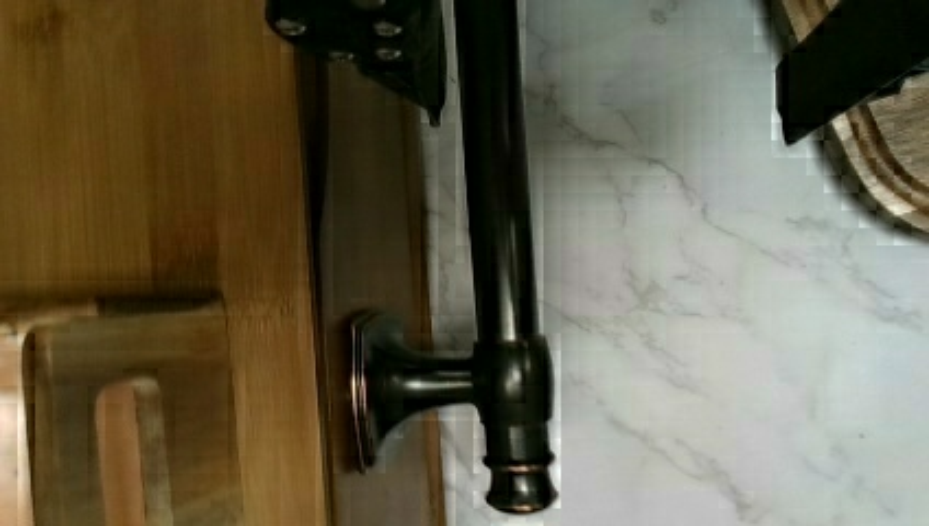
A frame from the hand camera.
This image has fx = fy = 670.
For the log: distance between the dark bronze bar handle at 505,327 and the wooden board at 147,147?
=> 12.2 centimetres.
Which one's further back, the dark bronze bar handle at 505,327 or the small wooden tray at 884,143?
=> The small wooden tray.
